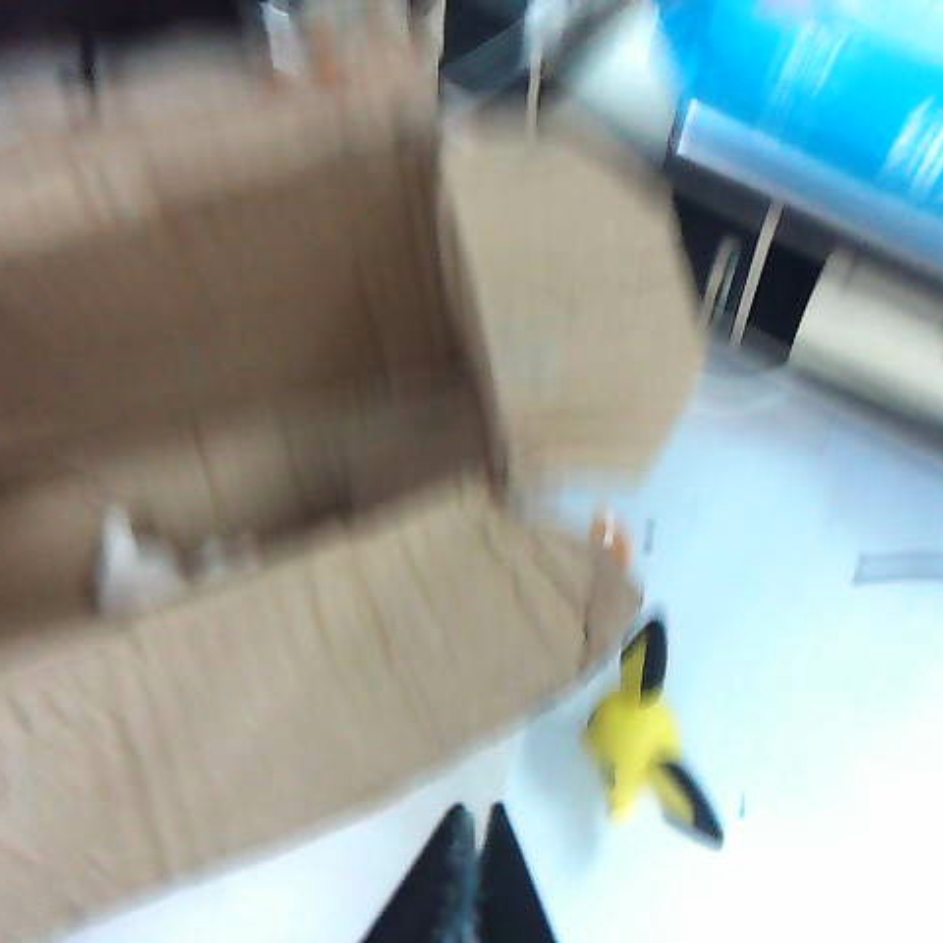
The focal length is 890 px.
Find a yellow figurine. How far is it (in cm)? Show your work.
Position in the image: (631, 727)
Edge pixels: (596, 758), (677, 734)
Size in pixels = √((677 − 596)² + (758 − 734)²) = 84 px
Actual size ≈ 2.7 cm
Depth = focal length × actual size / size in pixels = 890 × 2.7 / 84 = 28.6 cm
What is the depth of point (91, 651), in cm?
19.7
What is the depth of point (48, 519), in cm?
32.4
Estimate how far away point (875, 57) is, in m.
0.287
